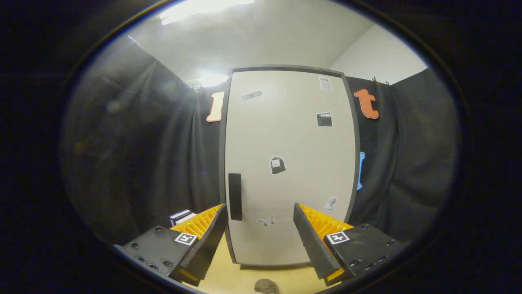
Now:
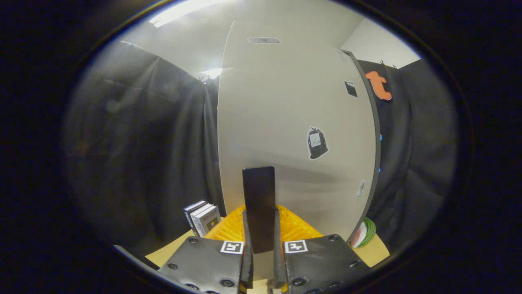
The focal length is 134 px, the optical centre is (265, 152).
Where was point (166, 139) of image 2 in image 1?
[155, 145]
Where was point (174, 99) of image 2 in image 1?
[166, 105]
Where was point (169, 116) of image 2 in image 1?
[159, 122]
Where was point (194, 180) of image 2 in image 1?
[178, 187]
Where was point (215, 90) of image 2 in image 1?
[207, 100]
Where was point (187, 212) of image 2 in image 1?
[173, 220]
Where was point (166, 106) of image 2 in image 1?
[158, 112]
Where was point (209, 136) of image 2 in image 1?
[196, 146]
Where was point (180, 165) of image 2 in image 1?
[166, 172]
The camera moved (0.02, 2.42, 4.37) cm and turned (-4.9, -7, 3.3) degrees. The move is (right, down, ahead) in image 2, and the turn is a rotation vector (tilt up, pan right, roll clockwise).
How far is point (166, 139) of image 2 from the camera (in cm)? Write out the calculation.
Same point in image 1: (155, 145)
Lens distortion: too large to triangulate
Depth ≈ 62.9 cm
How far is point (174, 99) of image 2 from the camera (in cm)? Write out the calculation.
Same point in image 1: (166, 105)
Lens distortion: too large to triangulate
Depth ≈ 65.5 cm
